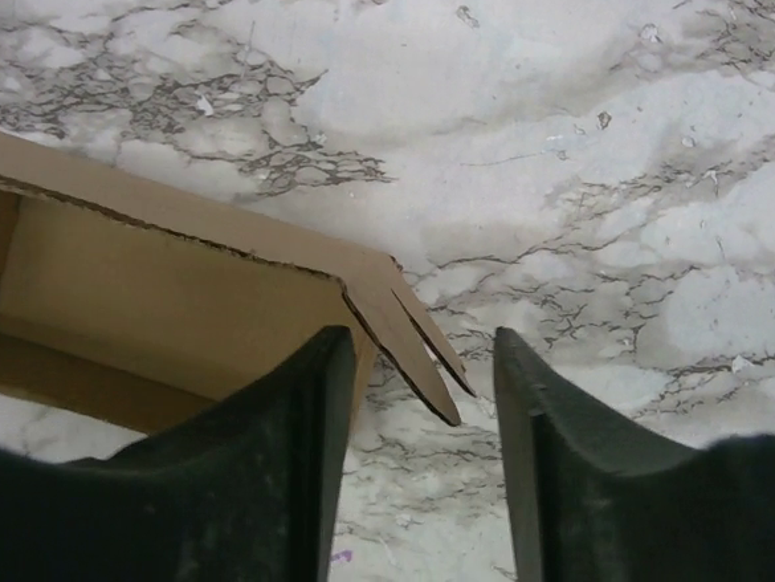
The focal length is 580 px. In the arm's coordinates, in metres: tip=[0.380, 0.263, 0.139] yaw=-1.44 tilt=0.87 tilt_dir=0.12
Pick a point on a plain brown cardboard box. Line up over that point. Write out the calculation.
Plain brown cardboard box: pixel (101, 296)
Where the gripper would land: (430, 308)
Error right in the image ≈ -0.153 m
Error up in the image ≈ 0.008 m
Image right, in the arm's axes = (cos(yaw), sin(yaw)) = (cos(-1.44), sin(-1.44)) = (0.130, -0.991)
Image up, in the arm's axes = (-sin(yaw), cos(yaw)) = (0.991, 0.130)
Move = error right * image right + error up * image up = -0.153 * (0.130, -0.991) + 0.008 * (0.991, 0.130) = (-0.012, 0.153) m
Target = tip + move = (0.380, 0.263) + (-0.012, 0.153) = (0.368, 0.416) m
Distance to move = sqrt((-0.012)^2 + 0.153^2) = 0.153 m
Already lined up (within 0.02 m)? 0.153 >= 0.02, so no
